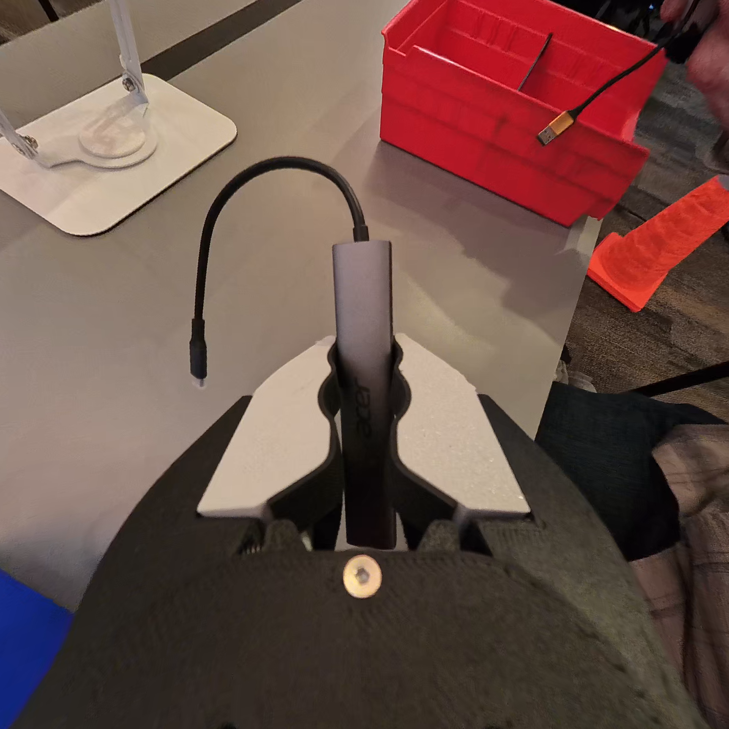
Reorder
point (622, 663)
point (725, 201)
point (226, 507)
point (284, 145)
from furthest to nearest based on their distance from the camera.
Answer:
point (725, 201) > point (284, 145) > point (226, 507) > point (622, 663)

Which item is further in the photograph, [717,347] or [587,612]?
[717,347]

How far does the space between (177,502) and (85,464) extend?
238mm

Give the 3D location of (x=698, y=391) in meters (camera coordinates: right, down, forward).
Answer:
(1.273, 0.104, 1.168)

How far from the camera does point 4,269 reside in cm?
27.3

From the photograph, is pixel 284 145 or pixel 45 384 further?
pixel 284 145

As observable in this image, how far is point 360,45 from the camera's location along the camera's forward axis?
473 millimetres

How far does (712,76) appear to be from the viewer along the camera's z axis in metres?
0.272

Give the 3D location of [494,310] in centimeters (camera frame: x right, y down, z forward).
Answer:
(13.7, -5.7, 32.1)

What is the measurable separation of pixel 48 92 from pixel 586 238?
26.11 inches

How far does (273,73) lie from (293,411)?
0.544 meters

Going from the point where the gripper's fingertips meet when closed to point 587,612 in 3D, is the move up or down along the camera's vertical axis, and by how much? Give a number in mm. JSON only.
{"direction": "down", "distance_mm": 50}

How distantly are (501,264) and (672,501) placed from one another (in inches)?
11.00

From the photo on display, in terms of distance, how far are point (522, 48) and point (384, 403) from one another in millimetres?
555

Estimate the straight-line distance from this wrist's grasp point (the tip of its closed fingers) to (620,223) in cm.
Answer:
191.0

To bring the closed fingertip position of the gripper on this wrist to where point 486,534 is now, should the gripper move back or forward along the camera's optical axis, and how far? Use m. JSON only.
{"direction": "back", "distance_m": 0.084}

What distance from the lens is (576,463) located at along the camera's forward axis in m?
0.318

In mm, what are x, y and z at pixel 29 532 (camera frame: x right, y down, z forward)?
(-227, 114, 207)

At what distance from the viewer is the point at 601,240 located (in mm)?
1392

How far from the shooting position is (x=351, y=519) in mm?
122

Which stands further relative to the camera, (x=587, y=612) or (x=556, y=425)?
(x=556, y=425)

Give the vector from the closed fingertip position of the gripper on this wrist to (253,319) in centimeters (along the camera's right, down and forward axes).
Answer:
(-10.4, -3.1, 14.2)

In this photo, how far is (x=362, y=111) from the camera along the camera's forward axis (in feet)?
1.363

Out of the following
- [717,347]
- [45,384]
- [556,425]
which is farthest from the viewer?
[717,347]

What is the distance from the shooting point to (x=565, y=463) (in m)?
0.320

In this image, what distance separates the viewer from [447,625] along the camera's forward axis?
44mm

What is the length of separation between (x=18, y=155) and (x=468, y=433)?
1.662 ft
